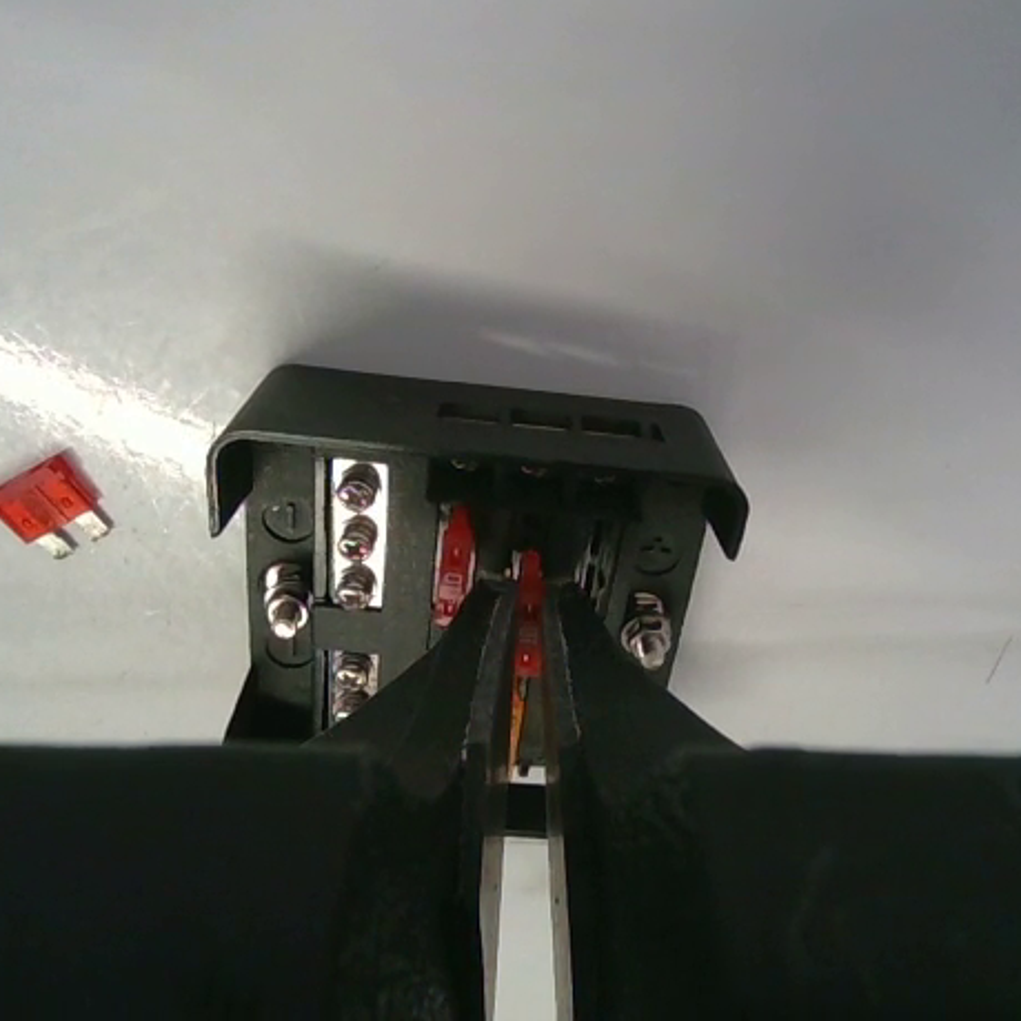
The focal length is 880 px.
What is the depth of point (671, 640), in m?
0.176
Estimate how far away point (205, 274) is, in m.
0.155
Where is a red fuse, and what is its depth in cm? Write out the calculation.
Pixel: (52, 500)
Opposite edges: (25, 474), (68, 554)
Size in the image = √((68 - 25)² + (554 - 474)²) = 91 px
Real size ≈ 1.9 cm
Depth = focal length × real size / size in the image = 880 × 1.9 / 91 = 18.4 cm
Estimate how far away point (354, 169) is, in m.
0.148
